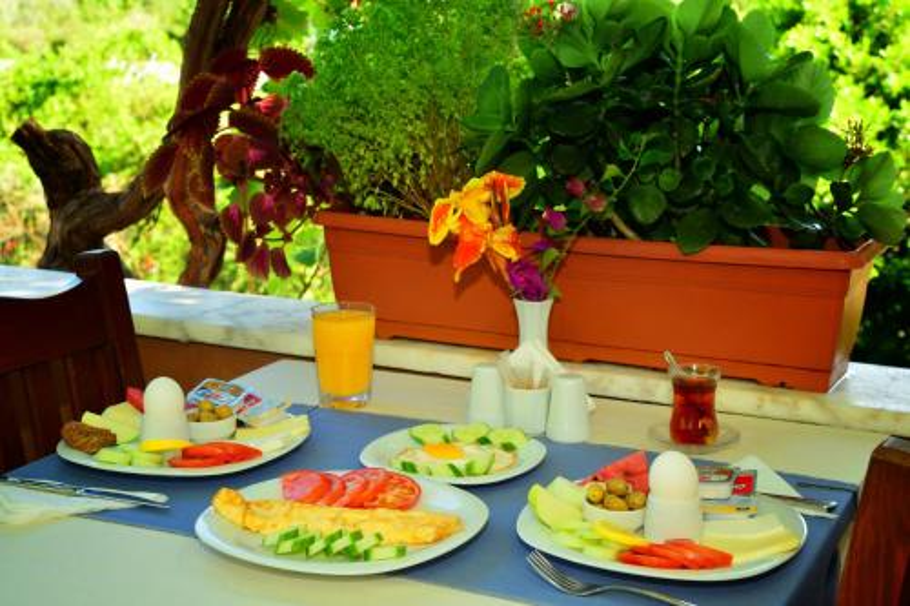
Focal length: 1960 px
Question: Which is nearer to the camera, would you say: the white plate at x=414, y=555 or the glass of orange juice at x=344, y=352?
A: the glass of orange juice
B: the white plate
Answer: B: the white plate

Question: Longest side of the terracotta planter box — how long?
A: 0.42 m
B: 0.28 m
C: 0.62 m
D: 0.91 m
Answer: C: 0.62 m

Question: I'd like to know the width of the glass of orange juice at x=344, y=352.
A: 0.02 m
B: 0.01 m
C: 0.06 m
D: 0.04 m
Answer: C: 0.06 m

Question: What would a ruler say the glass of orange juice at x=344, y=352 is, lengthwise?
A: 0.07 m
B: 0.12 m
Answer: B: 0.12 m

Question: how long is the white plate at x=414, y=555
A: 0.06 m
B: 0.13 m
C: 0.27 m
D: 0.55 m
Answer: C: 0.27 m

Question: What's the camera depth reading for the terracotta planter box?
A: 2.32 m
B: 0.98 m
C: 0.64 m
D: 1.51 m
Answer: A: 2.32 m

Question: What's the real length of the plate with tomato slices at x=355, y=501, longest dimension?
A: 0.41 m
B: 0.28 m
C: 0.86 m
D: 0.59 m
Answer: B: 0.28 m

